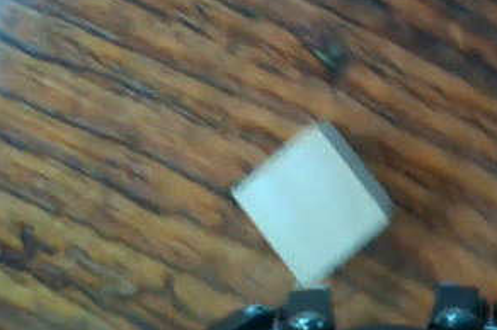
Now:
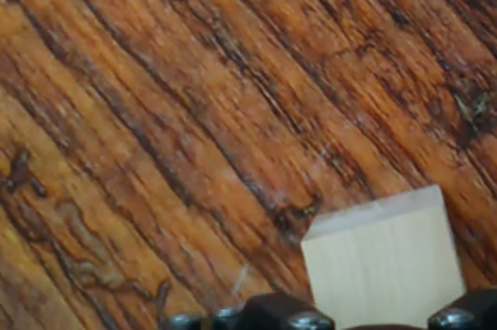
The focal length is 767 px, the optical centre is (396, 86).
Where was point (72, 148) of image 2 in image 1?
[59, 209]
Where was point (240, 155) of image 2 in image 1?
[180, 162]
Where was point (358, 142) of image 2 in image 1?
[259, 114]
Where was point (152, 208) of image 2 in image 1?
[133, 225]
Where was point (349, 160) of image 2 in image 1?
[259, 131]
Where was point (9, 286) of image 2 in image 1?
[58, 325]
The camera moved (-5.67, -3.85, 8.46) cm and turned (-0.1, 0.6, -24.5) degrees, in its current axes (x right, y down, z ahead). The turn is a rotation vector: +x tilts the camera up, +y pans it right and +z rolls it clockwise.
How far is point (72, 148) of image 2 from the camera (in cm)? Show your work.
Match in image 1: (59, 209)
Lens distortion: small
With the camera's turn undone = (59, 209) rotated by (0.1, -0.6, 24.5) degrees = (29, 55)
Parallax in y = 55 - 148 = -93 px
Pixels from centre = 55 - 86 = -31 px
Depth = (focal length · move down - pixels from centre · move ahead) / parallax = (767 · (-3.85) - (-31) · 8.46) / (-93) = (-2952.95 - (-262.26)) / (-93) = -2690.69 / (-93) = 28.9 cm
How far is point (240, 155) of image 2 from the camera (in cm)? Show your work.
Match in image 1: (180, 162)
Lens distortion: small
With the camera's turn undone = (180, 162) rotated by (0.1, -0.6, 24.5) degrees = (160, 63)
Parallax in y = 63 - 155 = -92 px
Pixels from centre = 63 - 86 = -23 px
Depth = (focal length · move down - pixels from centre · move ahead) / parallax = (767 · (-3.85) - (-23) · 8.46) / (-92) = (-2952.95 - (-194.58)) / (-92) = -2758.37 / (-92) = 30.0 cm
